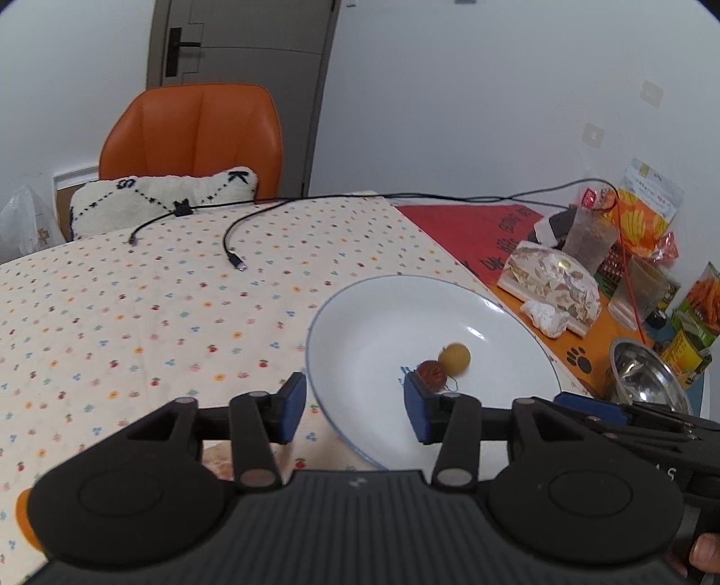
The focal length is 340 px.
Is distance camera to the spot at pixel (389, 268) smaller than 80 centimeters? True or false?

true

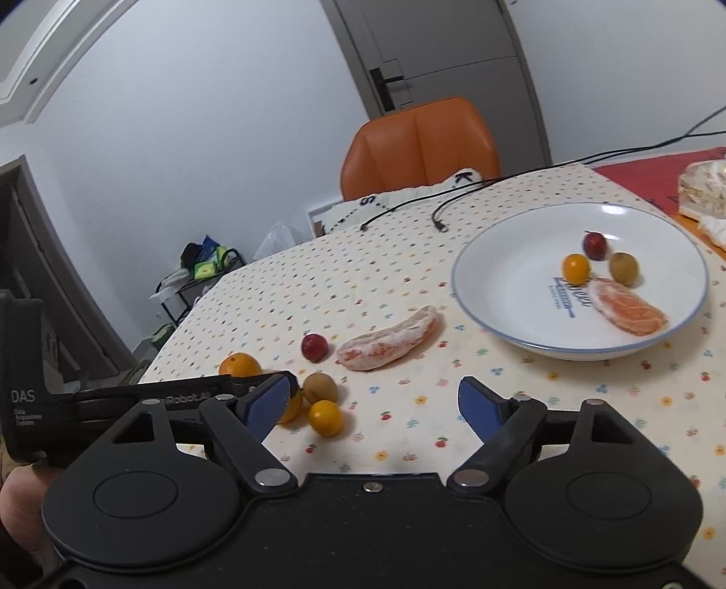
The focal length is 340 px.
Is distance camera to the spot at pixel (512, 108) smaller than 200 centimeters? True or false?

true

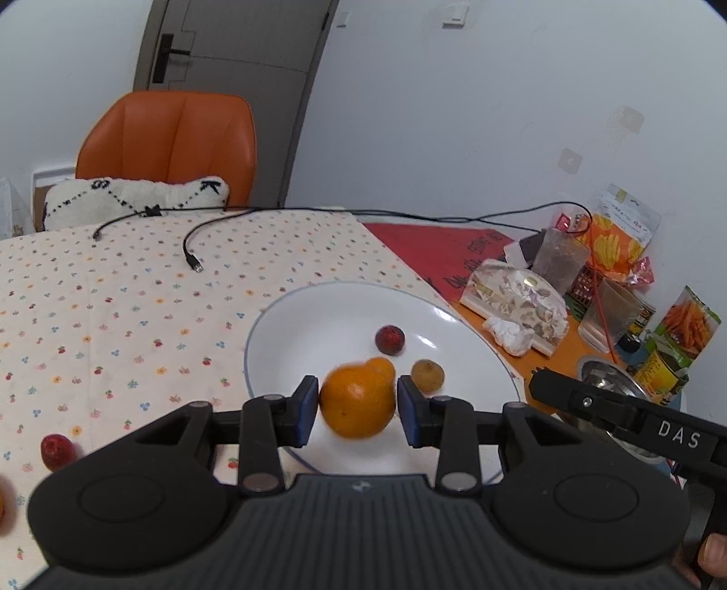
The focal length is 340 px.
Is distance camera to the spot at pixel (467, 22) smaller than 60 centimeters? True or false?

false

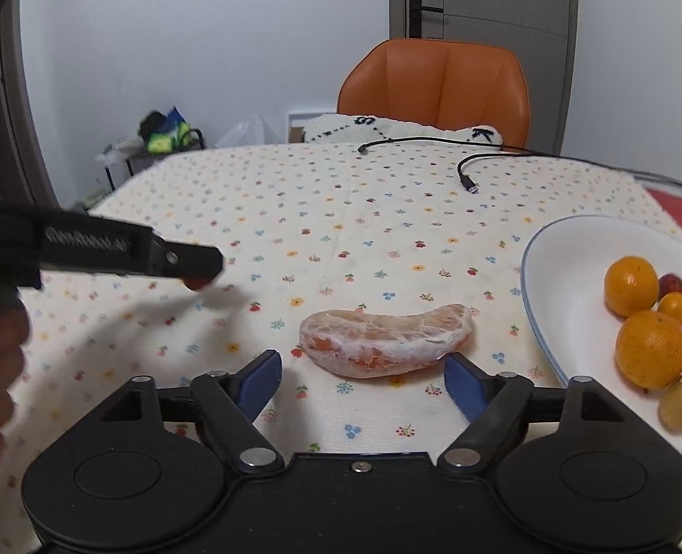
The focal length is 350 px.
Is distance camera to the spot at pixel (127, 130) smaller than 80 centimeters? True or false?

false

